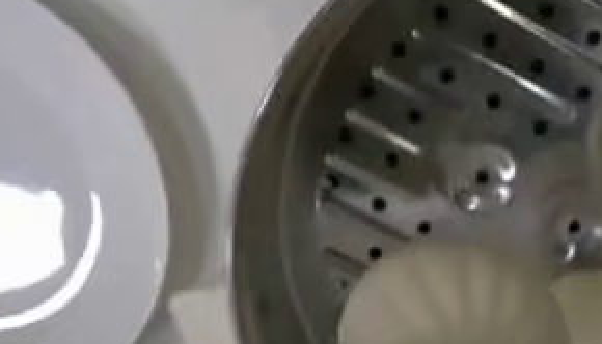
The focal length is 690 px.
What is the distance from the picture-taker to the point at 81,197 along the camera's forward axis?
50.9cm

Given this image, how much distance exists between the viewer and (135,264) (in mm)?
504

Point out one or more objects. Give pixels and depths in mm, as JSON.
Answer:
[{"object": "basket floor", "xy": [436, 56], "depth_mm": 310}, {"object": "bun", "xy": [455, 342], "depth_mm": 221}]

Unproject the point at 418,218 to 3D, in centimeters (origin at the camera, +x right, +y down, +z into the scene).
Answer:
(5.8, 2.3, 33.2)

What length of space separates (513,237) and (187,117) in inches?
9.97

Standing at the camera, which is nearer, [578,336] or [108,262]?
[578,336]

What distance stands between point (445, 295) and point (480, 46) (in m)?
0.13

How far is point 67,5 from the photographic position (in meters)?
0.49

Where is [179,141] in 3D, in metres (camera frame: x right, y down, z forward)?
(-0.081, -0.020, 0.496)

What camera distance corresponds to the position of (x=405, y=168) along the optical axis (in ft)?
1.07

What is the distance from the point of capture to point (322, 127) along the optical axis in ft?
1.07

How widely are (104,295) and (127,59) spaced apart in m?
0.17

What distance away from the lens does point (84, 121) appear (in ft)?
1.61

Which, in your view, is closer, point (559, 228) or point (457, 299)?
point (457, 299)

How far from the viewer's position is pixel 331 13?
23.9 cm

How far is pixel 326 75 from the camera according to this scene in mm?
319

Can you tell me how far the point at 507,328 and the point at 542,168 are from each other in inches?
4.62

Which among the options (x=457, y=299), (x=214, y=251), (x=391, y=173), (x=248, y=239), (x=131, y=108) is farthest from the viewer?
(x=214, y=251)
